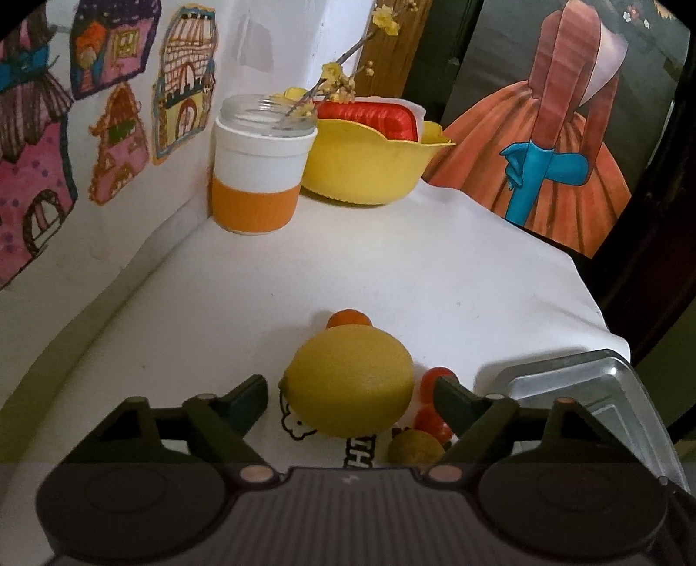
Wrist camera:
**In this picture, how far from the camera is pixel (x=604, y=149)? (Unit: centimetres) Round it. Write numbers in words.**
Fifty-six centimetres

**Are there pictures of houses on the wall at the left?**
Yes, there are colourful house pictures on the wall.

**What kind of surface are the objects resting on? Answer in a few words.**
A white-covered tabletop

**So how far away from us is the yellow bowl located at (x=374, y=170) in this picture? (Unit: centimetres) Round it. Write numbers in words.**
Twenty-nine centimetres

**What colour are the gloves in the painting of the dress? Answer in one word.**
Blue

